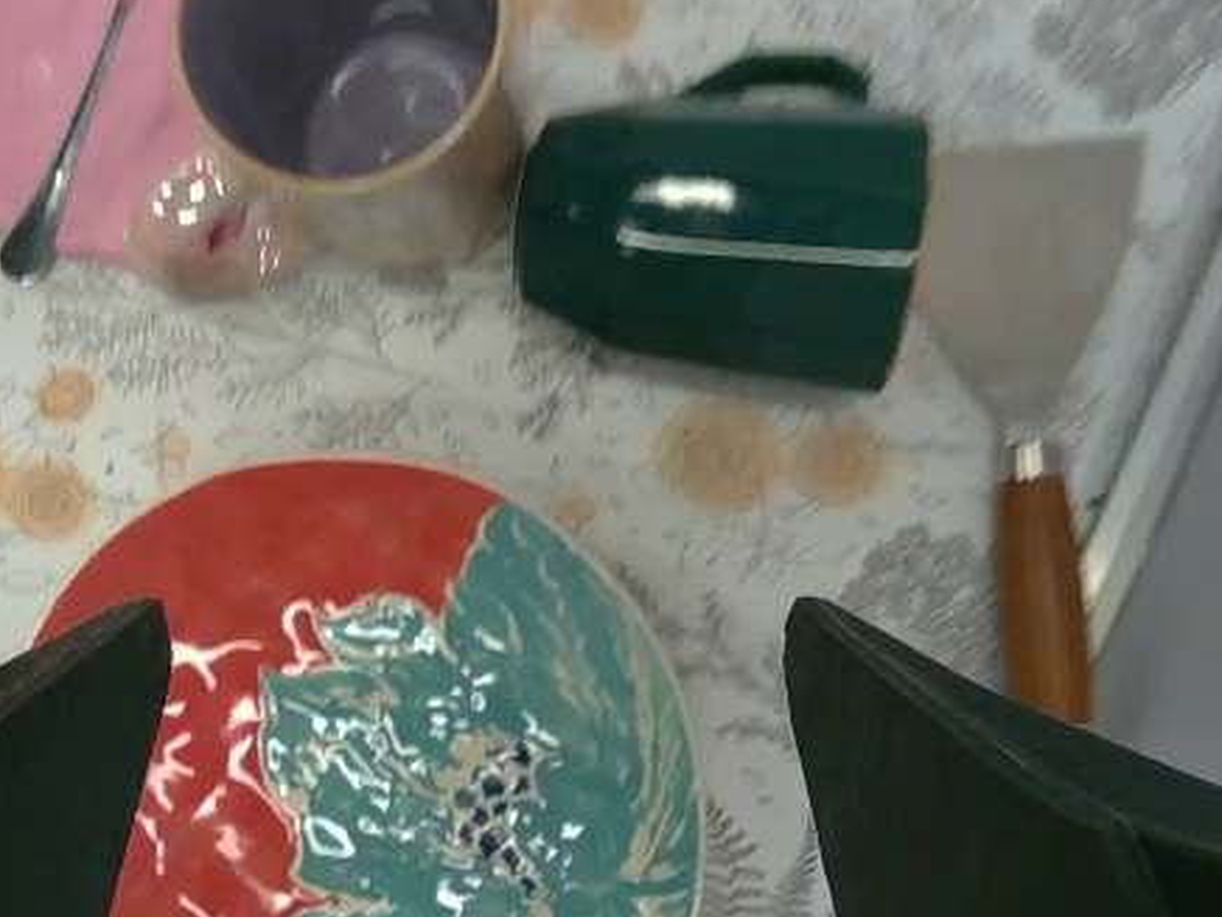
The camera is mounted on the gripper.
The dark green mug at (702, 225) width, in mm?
Probably around 109 millimeters.
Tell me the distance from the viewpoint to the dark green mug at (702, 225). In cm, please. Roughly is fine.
Roughly 30 centimeters.
